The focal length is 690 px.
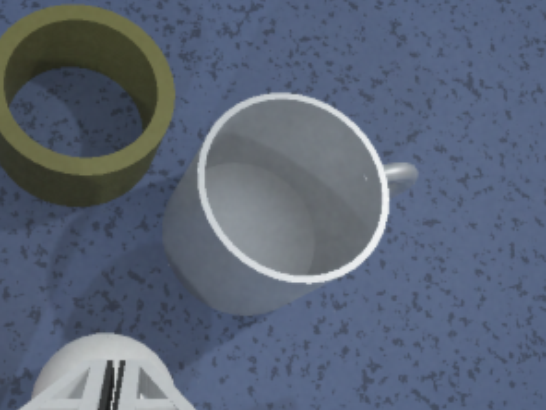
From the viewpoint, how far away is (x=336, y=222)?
37.2 cm

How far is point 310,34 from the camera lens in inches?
17.66

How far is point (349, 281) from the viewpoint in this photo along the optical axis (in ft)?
1.32

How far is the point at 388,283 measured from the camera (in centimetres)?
40.9

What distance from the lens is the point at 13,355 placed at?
12.81 inches

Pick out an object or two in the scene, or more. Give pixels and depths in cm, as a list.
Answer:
- mug (277,204): 39.7 cm
